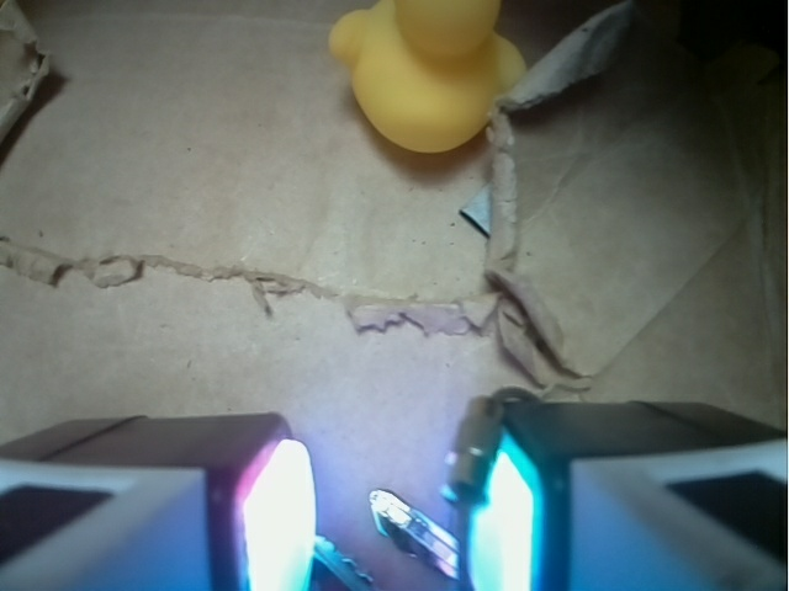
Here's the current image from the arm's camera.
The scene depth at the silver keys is 0.06 metres.
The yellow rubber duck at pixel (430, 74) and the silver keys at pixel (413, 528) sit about 0.08 metres from each other.
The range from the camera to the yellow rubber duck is 0.07 metres.
